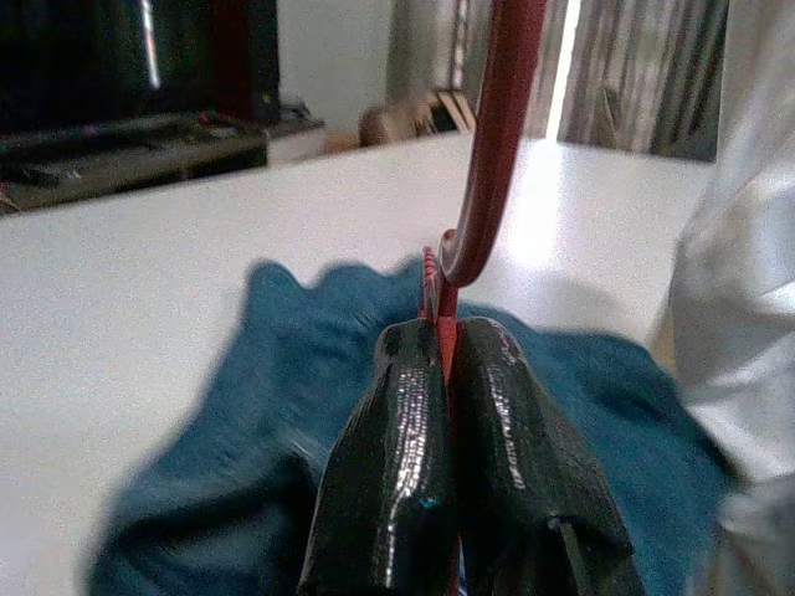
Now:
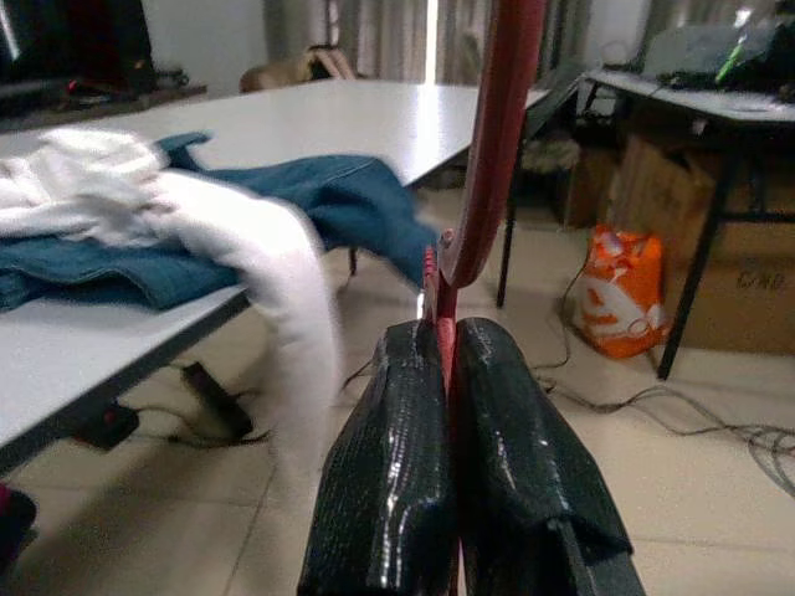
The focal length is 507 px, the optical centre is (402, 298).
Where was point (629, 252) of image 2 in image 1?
out of view
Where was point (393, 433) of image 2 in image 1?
on the gripper
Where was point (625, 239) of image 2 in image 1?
out of view
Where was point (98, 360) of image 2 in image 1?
out of view
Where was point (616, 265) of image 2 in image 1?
out of view
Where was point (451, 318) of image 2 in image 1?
on the gripper
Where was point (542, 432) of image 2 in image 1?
on the gripper
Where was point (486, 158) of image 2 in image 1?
on the gripper
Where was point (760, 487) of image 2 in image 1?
out of view
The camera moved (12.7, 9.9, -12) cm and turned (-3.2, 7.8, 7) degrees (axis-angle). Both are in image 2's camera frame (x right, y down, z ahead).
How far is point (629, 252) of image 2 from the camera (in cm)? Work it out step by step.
In image 1: out of view, so can't triangulate
Depth by eye ≈ 129.4 cm
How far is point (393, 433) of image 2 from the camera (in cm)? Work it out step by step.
In image 1: it moves with the camera, so can't triangulate
Depth by eye ≈ 6.2 cm
